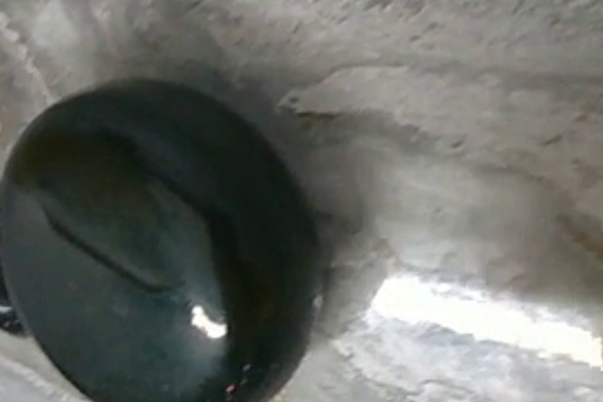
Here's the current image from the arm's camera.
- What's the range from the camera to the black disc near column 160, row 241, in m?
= 0.103
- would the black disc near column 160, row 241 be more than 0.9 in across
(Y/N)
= Y
